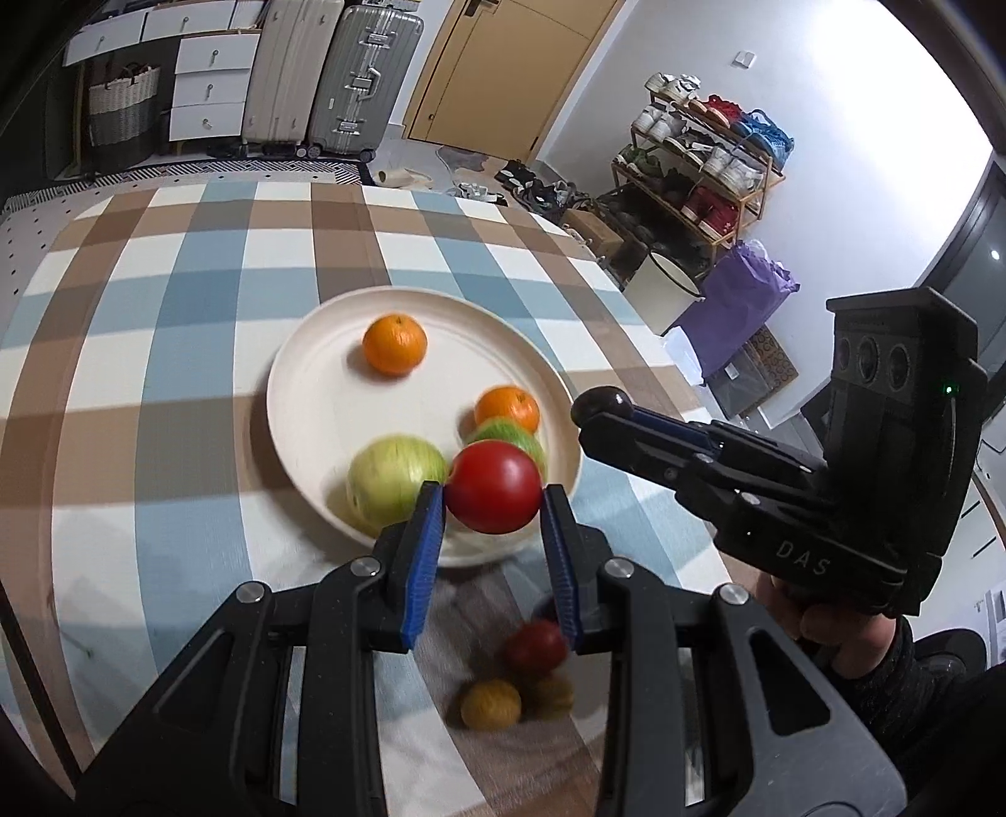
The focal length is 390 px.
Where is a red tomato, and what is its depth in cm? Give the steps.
Position in the image: (494, 483)
Edges: (480, 531), (510, 444)
Size in the image = sqrt((510 - 480)**2 + (531 - 444)**2) = 92 px
Actual size ~ 3.0 cm
Distance from the camera = focal length * actual size / size in the image = 390 * 3.0 / 92 = 12.7 cm
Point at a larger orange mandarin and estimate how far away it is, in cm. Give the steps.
Position in the image: (393, 341)
Edges: (372, 366), (417, 321)
Size in the image = sqrt((417 - 372)**2 + (366 - 321)**2) = 64 px
Actual size ~ 4.0 cm
Distance from the camera = focal length * actual size / size in the image = 390 * 4.0 / 64 = 24.4 cm
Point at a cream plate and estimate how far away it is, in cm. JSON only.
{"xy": [330, 404], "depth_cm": 21.8}
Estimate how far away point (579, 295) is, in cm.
43.9
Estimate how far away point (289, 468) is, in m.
0.16
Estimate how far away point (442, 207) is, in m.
0.45
